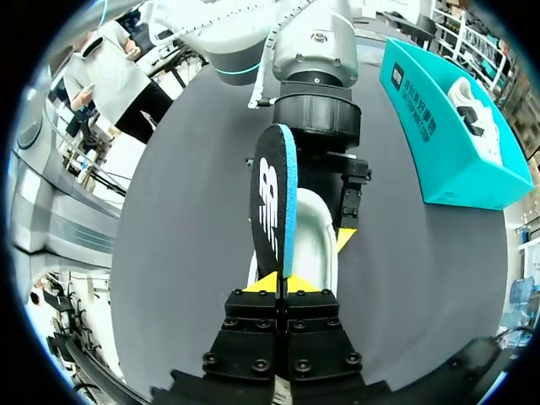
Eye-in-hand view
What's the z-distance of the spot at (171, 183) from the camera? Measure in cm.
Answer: Around 31.1 cm
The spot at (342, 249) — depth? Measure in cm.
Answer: Around 22.2 cm
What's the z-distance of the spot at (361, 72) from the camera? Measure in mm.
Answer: Around 356 mm
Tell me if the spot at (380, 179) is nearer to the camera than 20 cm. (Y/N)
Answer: N
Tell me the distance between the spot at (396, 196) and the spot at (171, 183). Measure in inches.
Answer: Around 16.2 in
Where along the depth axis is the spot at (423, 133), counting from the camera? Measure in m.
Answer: Around 0.202 m
